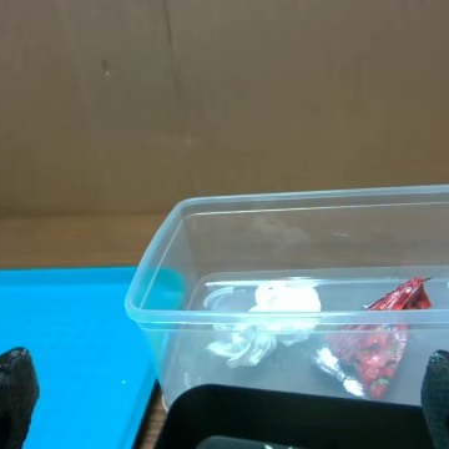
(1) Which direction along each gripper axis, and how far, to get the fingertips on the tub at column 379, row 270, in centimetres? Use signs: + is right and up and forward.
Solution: [15.7, -14.9, 29.3]
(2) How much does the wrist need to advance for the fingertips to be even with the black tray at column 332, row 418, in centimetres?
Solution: 10.9
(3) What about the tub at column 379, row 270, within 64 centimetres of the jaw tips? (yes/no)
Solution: Yes
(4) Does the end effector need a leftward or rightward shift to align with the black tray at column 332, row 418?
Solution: right
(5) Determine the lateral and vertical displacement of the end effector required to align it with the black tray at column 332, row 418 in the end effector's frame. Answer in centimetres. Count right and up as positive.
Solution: [6.6, -14.7]
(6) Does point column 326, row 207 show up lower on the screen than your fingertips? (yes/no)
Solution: No
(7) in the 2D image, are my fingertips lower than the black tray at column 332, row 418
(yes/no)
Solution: No
